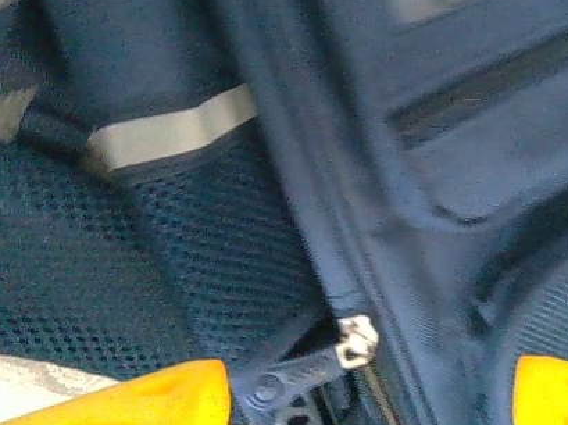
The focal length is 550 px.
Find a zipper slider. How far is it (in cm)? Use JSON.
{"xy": [357, 340], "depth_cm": 16.8}
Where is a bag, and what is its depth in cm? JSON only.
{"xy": [507, 128], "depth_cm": 17.2}
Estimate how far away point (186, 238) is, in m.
0.142
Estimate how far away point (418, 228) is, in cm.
16.8
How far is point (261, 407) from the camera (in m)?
0.161
